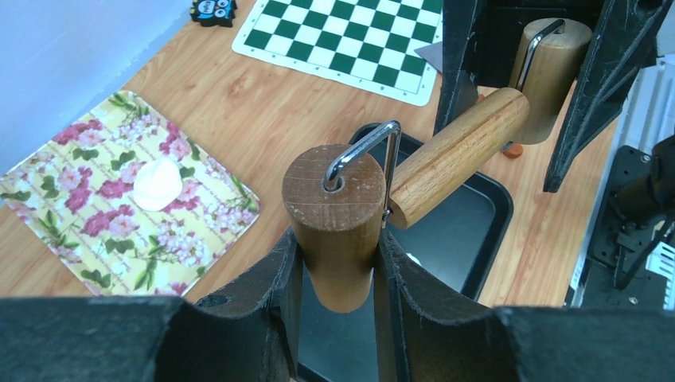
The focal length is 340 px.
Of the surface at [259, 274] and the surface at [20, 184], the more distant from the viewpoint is the surface at [20, 184].
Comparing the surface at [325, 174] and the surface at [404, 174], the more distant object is the surface at [404, 174].
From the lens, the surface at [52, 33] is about 0.424 meters away.
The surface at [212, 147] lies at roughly 0.497 meters from the camera.
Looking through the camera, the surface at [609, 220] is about 0.475 meters away.
